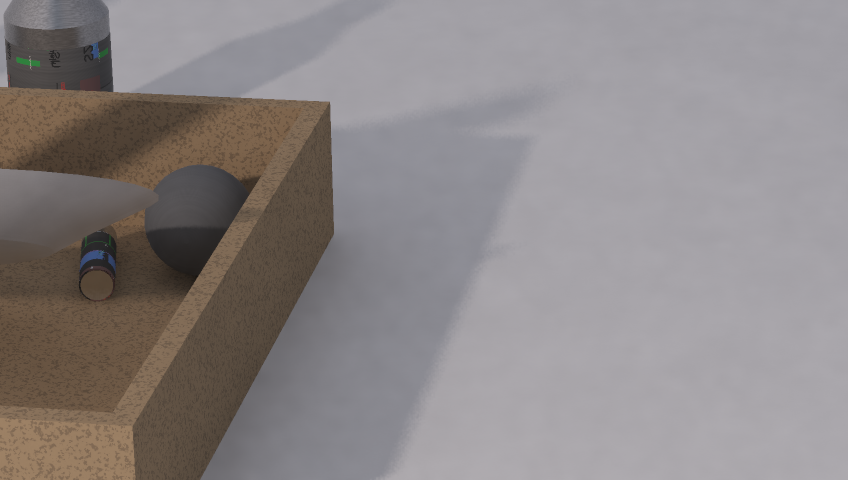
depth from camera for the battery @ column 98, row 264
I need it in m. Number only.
1.6

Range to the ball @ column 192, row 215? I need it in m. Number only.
1.6

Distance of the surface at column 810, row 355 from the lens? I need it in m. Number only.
1.6

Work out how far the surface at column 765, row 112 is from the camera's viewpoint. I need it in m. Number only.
1.9

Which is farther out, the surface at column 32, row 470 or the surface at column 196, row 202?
surface at column 196, row 202

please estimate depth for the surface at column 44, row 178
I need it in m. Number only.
1.4

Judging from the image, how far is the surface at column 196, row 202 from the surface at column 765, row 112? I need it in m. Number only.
0.4

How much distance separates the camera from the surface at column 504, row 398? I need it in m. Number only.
1.5

